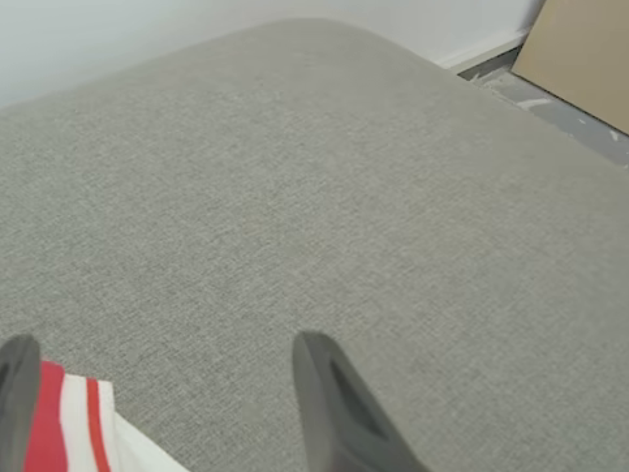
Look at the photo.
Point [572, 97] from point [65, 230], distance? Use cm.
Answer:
117.7 cm
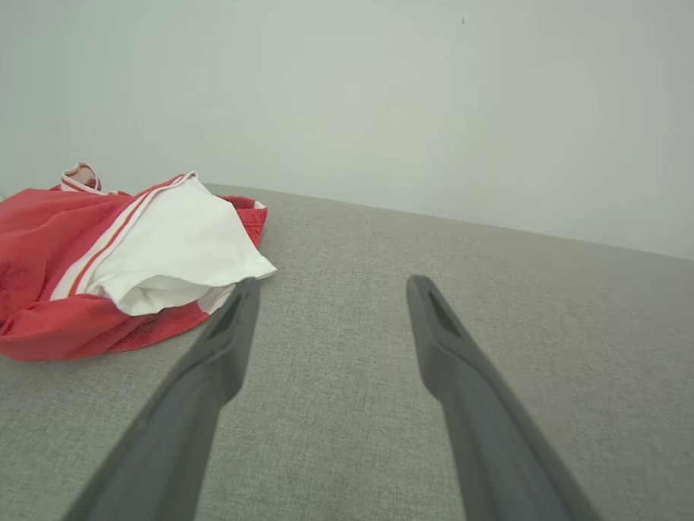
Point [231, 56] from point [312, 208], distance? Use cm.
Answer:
34.1 cm
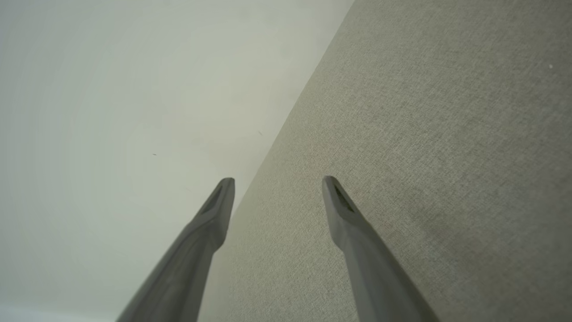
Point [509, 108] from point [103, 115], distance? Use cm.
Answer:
76.3 cm
